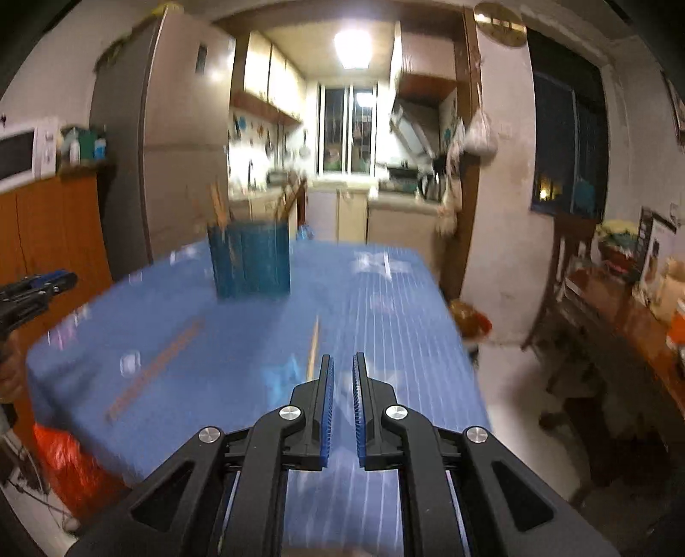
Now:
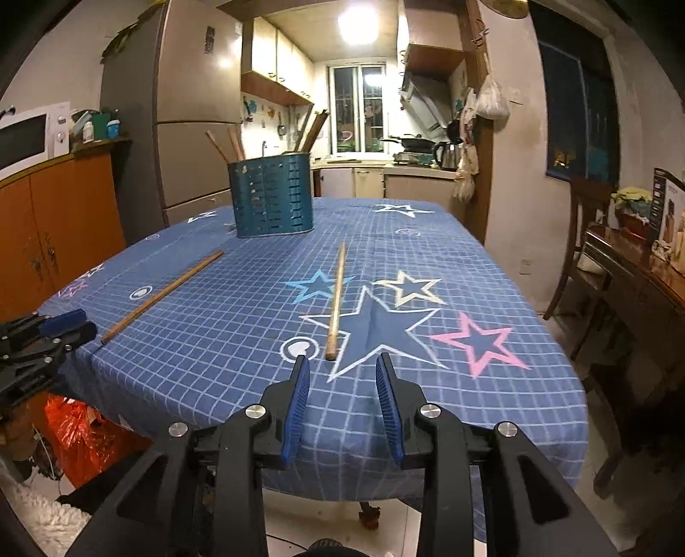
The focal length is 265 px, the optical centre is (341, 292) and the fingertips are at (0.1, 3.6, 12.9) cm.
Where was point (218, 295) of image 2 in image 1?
[201, 384]
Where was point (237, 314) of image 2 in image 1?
[220, 411]
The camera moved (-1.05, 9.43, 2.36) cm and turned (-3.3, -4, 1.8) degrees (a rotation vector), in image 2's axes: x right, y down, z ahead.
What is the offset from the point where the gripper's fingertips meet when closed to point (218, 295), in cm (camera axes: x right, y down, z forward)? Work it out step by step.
Same point in image 1: (201, 384)
Lens distortion: too large to triangulate
Depth by eye ≈ 26.0 cm
Right of the camera ≈ -13.0 cm
Down from the camera ≈ 0.4 cm
Offset = (right, down, depth) - fingertips = (-13.0, 0.4, 26.0) - (0.1, 3.6, 12.9) = (-13.1, -3.2, 13.1) cm
Would the fingertips close on that exact spot? no
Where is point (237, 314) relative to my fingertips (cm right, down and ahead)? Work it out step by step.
Same point in image 1: (220, 411)
Lens distortion: too large to triangulate
Depth by eye ≈ 22.8 cm
Right of the camera ≈ -9.5 cm
Down from the camera ≈ 2.0 cm
Offset = (right, down, depth) - fingertips = (-9.5, 2.0, 22.8) - (0.1, 3.6, 12.9) = (-9.6, -1.6, 9.9) cm
Would the fingertips close on that exact spot? no
